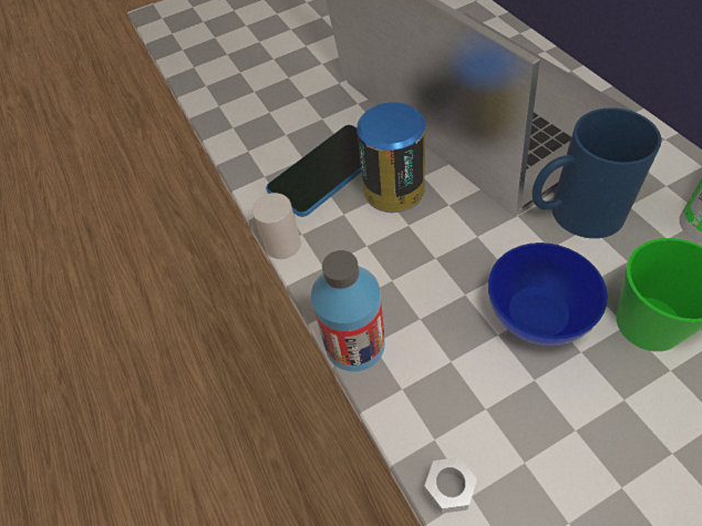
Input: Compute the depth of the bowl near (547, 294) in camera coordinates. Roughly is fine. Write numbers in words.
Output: fifty-nine centimetres
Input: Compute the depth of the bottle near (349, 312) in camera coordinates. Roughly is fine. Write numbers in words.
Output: forty-eight centimetres
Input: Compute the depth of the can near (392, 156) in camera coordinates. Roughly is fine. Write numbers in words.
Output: sixty centimetres
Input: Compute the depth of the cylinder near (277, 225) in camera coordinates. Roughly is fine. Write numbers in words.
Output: sixty centimetres
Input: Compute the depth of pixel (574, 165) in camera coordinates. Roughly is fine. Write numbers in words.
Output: fifty-seven centimetres
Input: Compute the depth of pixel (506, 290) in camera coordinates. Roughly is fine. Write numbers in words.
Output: fifty-eight centimetres
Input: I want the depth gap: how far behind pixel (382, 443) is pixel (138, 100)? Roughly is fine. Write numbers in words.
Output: one hundred eighty-one centimetres
